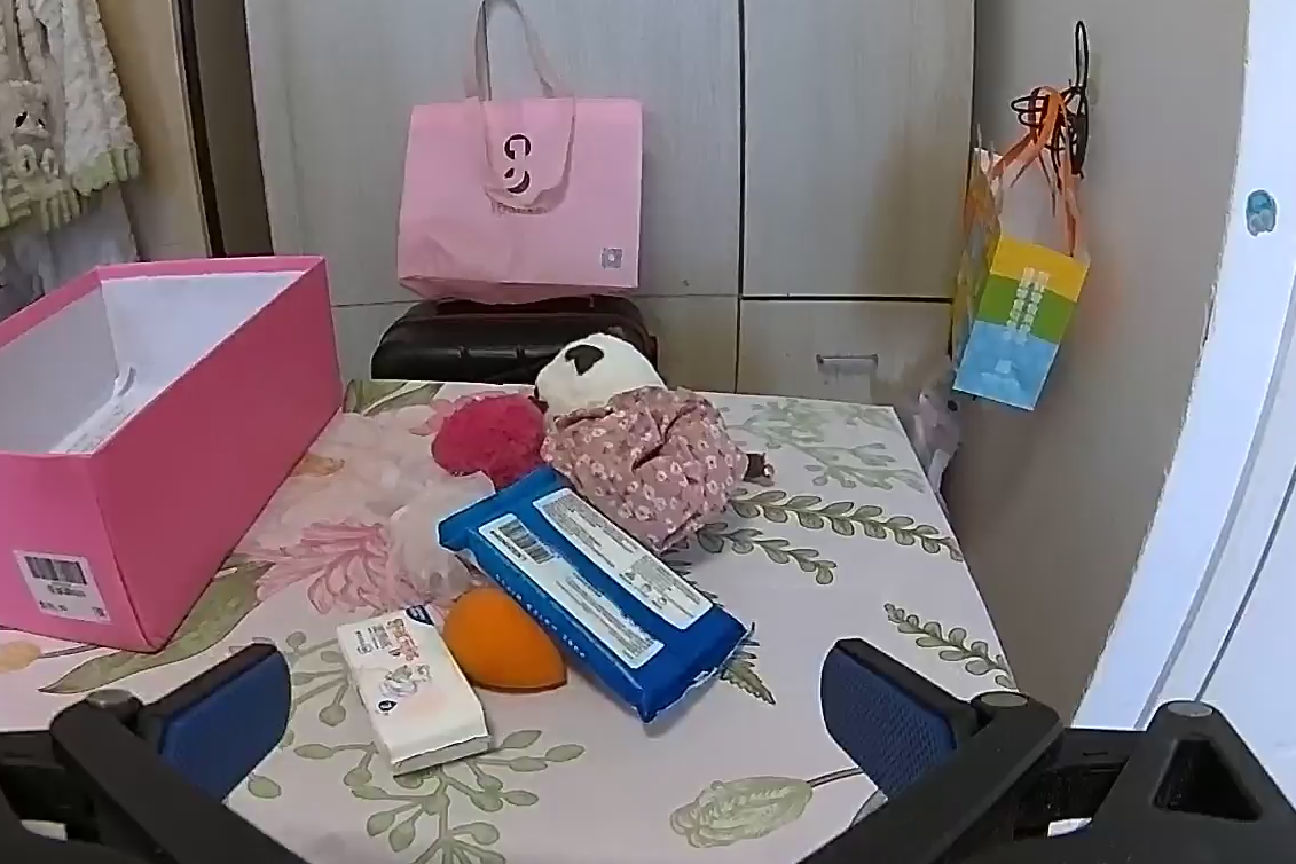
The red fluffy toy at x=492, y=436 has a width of 2.3 in.
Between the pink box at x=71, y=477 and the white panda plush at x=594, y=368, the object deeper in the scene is the white panda plush.
